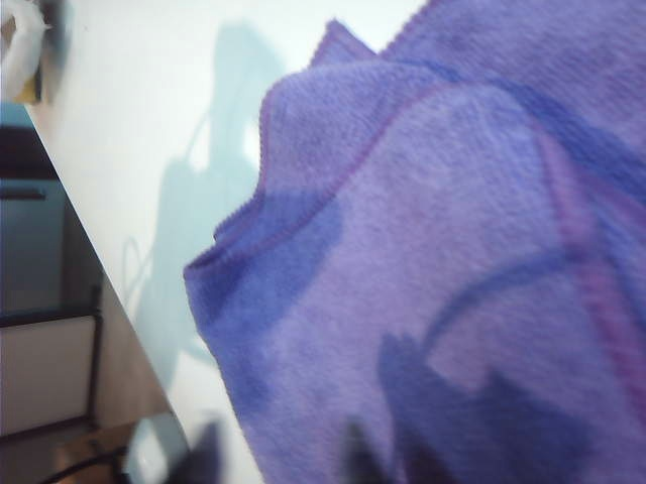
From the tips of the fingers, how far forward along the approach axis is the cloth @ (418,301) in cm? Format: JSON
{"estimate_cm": 4.1}
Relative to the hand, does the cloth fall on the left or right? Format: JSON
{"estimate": "right"}
